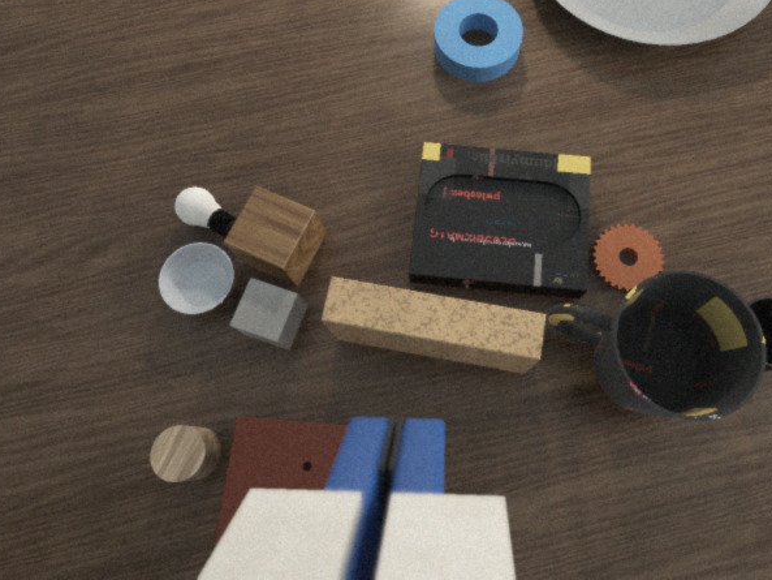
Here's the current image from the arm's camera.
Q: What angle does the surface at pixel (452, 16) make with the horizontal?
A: 0°
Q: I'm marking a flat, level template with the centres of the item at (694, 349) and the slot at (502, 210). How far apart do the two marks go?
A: 145 millimeters
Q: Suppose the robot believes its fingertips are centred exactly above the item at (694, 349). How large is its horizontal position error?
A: 169 millimeters
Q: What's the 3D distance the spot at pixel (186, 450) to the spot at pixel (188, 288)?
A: 117 millimeters
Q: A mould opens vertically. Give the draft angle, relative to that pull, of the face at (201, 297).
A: 90°
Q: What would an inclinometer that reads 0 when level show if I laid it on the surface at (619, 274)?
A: 0°
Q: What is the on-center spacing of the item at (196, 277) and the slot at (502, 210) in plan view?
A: 222 millimeters
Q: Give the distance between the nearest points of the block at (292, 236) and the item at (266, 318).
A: 10 millimeters
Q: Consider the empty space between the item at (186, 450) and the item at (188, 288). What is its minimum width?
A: 75 millimeters
